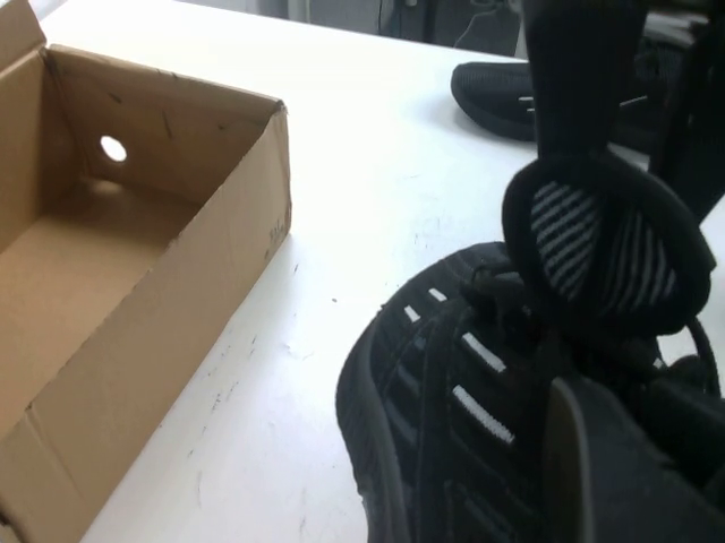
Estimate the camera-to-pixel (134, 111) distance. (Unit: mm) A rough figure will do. 556 mm
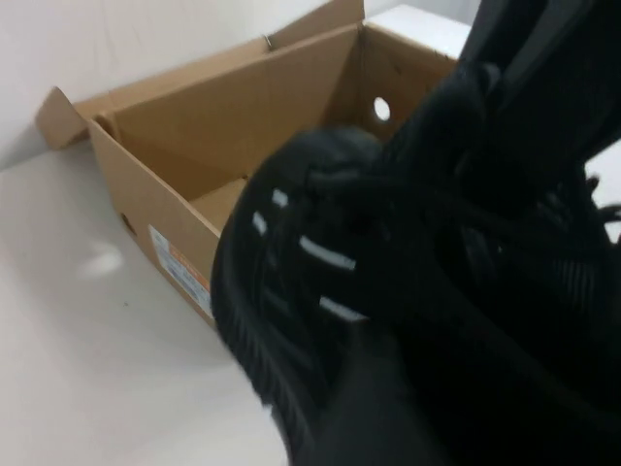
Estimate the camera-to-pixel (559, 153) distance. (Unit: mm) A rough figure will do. 129 mm
